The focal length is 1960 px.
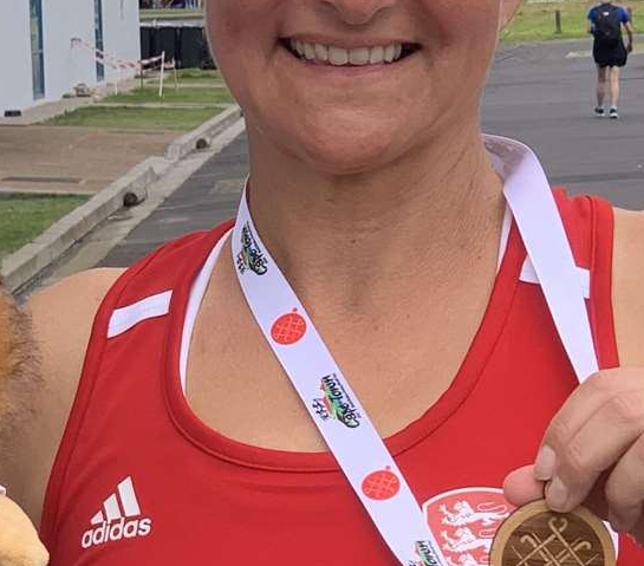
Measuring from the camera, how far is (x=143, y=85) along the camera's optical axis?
149ft

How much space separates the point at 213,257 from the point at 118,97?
127 ft

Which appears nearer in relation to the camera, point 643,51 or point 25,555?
point 25,555

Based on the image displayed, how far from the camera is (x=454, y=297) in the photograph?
2.14 m

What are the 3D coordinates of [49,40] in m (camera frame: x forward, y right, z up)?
(39.46, -5.54, 4.92)

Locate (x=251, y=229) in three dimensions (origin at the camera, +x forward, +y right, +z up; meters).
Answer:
(2.24, -0.08, 0.06)

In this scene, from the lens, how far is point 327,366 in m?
2.07

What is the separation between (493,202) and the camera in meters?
2.20

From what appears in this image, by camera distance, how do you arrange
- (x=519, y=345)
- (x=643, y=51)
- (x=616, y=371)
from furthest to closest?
(x=643, y=51) → (x=519, y=345) → (x=616, y=371)

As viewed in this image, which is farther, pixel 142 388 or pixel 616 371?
pixel 142 388

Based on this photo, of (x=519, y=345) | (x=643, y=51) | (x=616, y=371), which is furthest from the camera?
(x=643, y=51)

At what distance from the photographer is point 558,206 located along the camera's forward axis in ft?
7.11

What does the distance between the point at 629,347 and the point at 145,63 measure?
4423cm

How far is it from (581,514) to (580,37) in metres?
59.0

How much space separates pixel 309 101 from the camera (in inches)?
81.7

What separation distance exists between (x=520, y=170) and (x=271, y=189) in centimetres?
28

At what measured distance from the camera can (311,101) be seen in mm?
2076

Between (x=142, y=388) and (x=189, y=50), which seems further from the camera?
(x=189, y=50)

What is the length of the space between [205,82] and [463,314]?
45.5m

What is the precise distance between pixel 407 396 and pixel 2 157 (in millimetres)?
23442

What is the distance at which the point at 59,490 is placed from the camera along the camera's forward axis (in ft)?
6.90

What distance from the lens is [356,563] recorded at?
1.91m

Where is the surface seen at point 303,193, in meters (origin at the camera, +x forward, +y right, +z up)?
(2.20, -0.02, 0.10)
